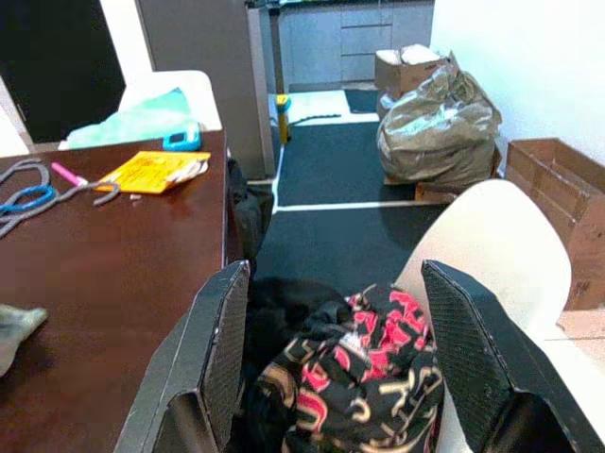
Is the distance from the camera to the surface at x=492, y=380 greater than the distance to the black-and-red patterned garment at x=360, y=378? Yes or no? No
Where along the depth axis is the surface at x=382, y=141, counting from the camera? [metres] ~1.609 m
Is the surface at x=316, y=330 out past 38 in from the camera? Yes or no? No
